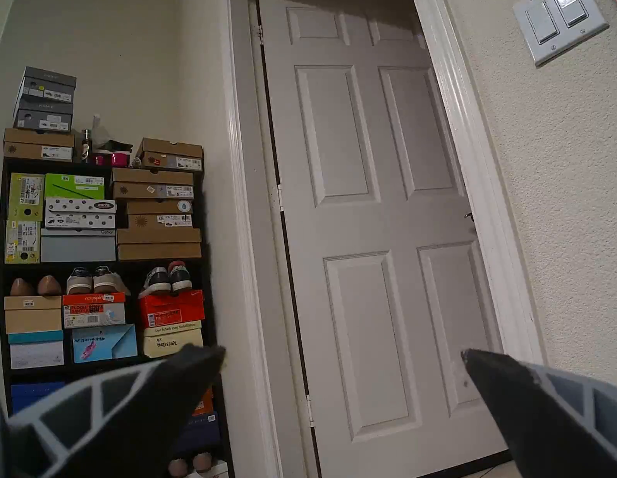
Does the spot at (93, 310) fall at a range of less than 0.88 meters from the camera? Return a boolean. false
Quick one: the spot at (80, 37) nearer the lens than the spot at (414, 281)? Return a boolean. false
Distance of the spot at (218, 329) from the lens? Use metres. 1.46
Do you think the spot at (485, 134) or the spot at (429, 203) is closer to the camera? spot at (485, 134)
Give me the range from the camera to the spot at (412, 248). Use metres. 1.32
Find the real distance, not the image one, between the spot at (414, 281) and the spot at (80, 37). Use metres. 1.97
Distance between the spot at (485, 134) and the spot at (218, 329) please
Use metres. 1.21
